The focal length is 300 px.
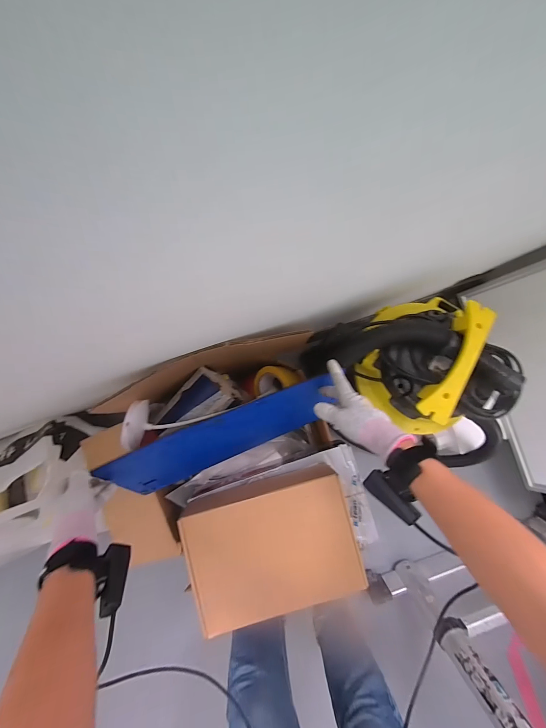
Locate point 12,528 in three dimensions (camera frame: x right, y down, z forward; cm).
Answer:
(-50.8, 32.0, 58.1)

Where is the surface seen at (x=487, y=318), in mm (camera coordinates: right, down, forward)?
(348, -74, 483)

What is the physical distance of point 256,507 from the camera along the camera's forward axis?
51.0cm

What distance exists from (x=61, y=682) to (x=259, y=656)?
459 millimetres

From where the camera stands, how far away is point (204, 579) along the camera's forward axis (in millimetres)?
477

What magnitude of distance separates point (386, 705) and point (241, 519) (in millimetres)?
417

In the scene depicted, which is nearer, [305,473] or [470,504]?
[470,504]

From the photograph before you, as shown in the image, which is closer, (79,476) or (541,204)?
(79,476)

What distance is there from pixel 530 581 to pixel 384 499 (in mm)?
156

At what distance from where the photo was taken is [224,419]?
530 mm

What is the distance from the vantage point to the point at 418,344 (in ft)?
1.66

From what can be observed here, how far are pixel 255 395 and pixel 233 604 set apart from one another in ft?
1.23

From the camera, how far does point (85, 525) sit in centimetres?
39.1

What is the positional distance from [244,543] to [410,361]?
1.364 feet

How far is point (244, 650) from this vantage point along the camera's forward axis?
0.58 metres

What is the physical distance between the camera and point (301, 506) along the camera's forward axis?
0.51m

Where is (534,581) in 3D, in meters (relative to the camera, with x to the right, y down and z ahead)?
(0.194, 0.161, 0.220)

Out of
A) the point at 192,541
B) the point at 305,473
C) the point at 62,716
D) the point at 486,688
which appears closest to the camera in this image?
the point at 62,716

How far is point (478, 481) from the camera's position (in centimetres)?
99.6

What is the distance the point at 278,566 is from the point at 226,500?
0.14 metres

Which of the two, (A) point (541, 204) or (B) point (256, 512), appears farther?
(A) point (541, 204)

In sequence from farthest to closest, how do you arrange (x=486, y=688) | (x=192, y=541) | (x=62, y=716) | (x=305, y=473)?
1. (x=486, y=688)
2. (x=305, y=473)
3. (x=192, y=541)
4. (x=62, y=716)

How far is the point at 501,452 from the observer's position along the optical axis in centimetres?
95.2
